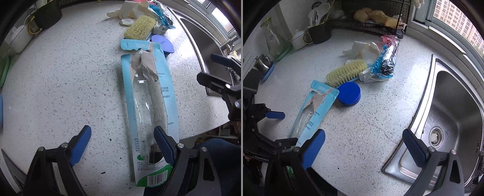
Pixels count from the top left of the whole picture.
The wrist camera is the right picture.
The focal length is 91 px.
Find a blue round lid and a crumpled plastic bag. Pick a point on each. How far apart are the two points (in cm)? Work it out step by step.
Blue round lid: at (349, 94), depth ≈ 16.6 cm
Crumpled plastic bag: at (386, 60), depth ≈ 16.7 cm
Offset in the image plane ≈ 10.1 cm
Depth offset = 16.7 − 16.6 = 0.1 cm
Distance = √(offset in the image plane² + depth offset²) = √(10.1² + 0.1²) = 10.1 cm
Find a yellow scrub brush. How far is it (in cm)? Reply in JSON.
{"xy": [346, 72], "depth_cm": 17.9}
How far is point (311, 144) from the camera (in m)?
0.071
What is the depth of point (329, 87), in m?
0.163
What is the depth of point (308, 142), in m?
0.072
